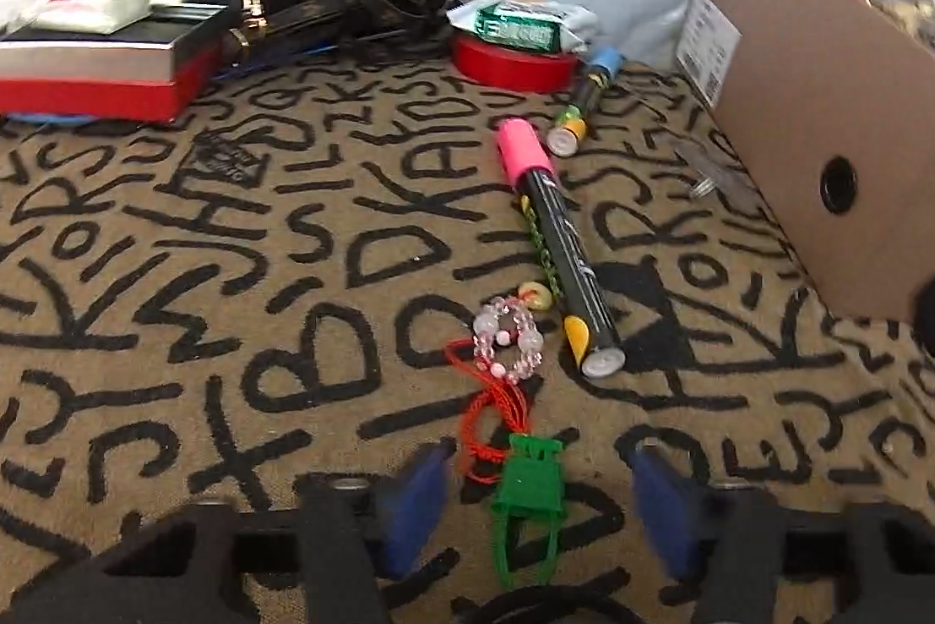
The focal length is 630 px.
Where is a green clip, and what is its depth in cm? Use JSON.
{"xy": [531, 475], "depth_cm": 15.9}
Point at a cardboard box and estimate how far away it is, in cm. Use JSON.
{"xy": [893, 174], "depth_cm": 21.4}
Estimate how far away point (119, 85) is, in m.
0.231
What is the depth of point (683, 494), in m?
0.102
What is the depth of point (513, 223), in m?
0.249
